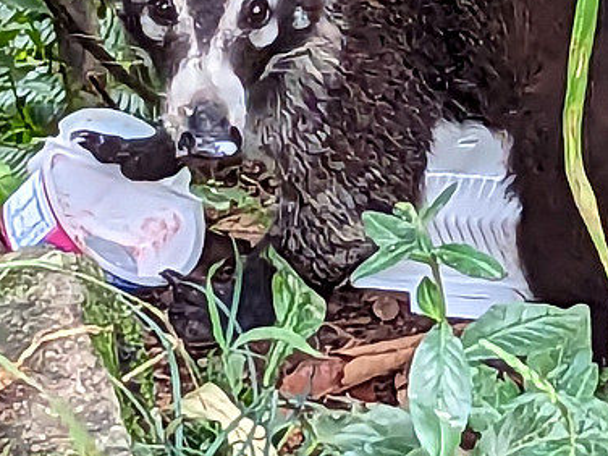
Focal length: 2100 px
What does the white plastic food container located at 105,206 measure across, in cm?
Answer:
8.4
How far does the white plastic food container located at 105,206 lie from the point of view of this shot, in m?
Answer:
1.218
